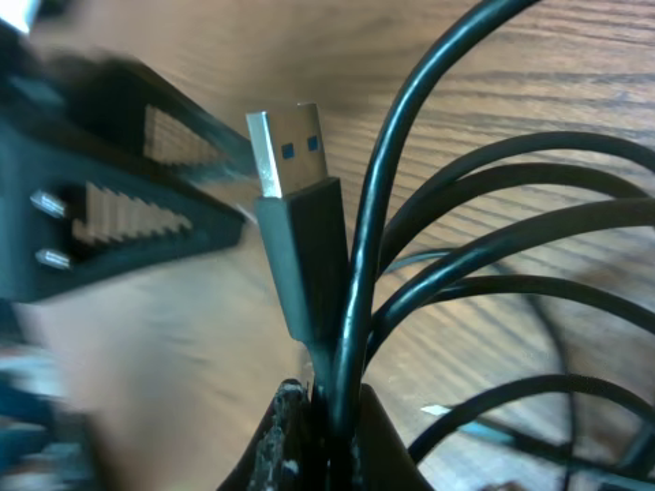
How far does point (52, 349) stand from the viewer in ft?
2.264

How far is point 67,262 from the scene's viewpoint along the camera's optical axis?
6.27 inches

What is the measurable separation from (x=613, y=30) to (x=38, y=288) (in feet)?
0.794

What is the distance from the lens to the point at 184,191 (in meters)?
0.159

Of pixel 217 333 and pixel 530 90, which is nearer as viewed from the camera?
pixel 530 90

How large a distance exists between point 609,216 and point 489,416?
0.150m

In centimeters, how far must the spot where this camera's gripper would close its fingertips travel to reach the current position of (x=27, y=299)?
12.6

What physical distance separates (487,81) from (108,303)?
1.623 ft

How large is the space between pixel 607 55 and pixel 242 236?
0.166m

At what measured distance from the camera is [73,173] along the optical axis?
142mm

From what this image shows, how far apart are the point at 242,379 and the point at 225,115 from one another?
22.0 centimetres

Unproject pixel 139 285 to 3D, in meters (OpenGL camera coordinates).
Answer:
(-0.200, -0.043, -0.479)

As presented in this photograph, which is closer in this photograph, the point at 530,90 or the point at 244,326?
the point at 530,90

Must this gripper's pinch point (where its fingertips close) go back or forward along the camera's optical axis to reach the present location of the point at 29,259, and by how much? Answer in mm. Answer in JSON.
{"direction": "forward", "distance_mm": 57}

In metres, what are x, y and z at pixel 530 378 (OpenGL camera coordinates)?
(0.086, -0.056, -0.184)

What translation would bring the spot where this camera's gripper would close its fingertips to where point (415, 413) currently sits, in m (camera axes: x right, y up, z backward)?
(0.043, -0.053, -0.133)

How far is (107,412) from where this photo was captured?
0.520m

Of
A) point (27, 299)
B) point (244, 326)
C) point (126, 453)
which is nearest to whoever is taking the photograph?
point (27, 299)

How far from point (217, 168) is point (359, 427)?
18.7cm

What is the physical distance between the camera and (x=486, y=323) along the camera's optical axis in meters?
0.205

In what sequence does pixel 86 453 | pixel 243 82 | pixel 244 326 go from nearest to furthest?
pixel 244 326
pixel 243 82
pixel 86 453

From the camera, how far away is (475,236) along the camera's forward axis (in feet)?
0.696

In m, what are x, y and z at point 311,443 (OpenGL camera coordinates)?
(-0.002, -0.031, -0.069)

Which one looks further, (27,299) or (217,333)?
(217,333)

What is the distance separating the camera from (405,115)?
7.5cm

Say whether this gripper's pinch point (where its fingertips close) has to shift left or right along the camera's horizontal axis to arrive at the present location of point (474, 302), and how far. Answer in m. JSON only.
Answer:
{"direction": "right", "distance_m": 0.067}

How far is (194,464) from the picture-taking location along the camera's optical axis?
1.238 ft
